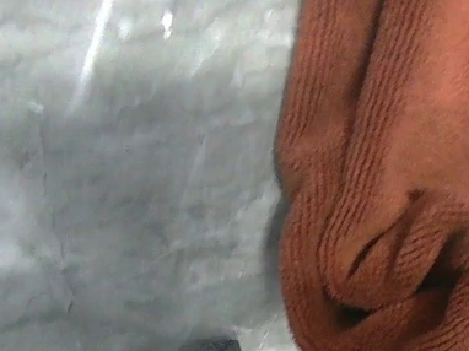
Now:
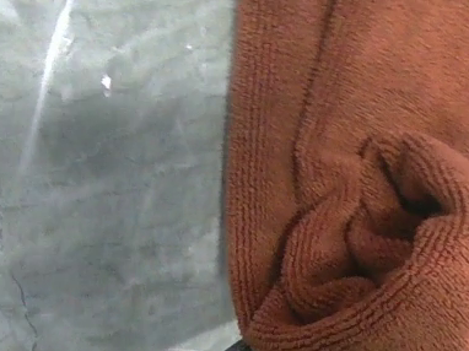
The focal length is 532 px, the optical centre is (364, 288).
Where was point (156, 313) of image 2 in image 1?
[198, 281]
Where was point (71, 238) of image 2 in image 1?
[117, 190]
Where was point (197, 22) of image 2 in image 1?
out of view
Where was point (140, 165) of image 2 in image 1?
[195, 116]
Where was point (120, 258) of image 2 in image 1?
[166, 217]
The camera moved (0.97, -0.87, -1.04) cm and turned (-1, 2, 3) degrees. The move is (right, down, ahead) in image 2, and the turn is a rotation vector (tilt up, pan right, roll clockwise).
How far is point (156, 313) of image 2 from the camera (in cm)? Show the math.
In image 1: (198, 281)
Lens distortion: small
Corrected for the turn = (198, 281) rotated by (1, -2, -3) degrees = (177, 281)
Parallax in y = 281 - 313 = -32 px
Pixels from centre = 281 - 288 = -7 px
Depth = (focal length * move down - pixels from centre * move ahead) / parallax = (532 * (-0.87) - (-7) * (-1.04)) / (-32) = (-462.84 - 7.28) / (-32) = -470.12 / (-32) = 14.7 cm
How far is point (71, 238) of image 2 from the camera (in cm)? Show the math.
In image 1: (117, 190)
Lens distortion: small
Corrected for the turn = (117, 190) rotated by (1, -2, -3) degrees = (88, 192)
Parallax in y = 192 - 238 = -46 px
Pixels from centre = 192 - 288 = -96 px
Depth = (focal length * move down - pixels from centre * move ahead) / parallax = (532 * (-0.87) - (-96) * (-1.04)) / (-46) = (-462.84 - 99.84) / (-46) = -562.68 / (-46) = 12.2 cm
